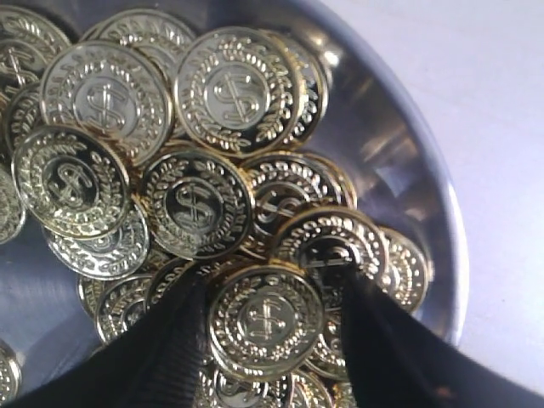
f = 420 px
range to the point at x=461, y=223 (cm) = 13
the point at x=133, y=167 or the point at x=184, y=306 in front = point at x=184, y=306
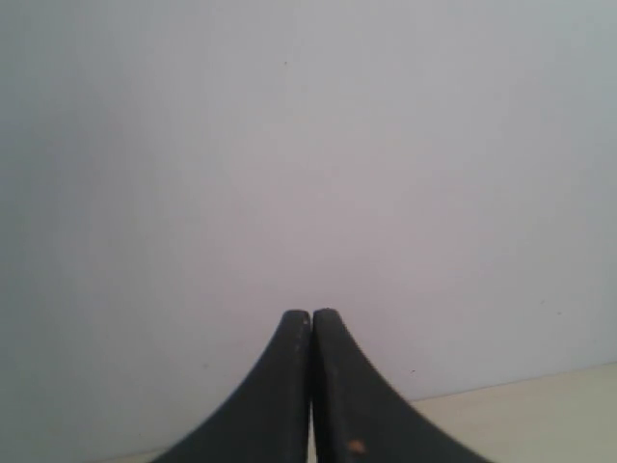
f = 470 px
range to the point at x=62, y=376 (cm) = 79
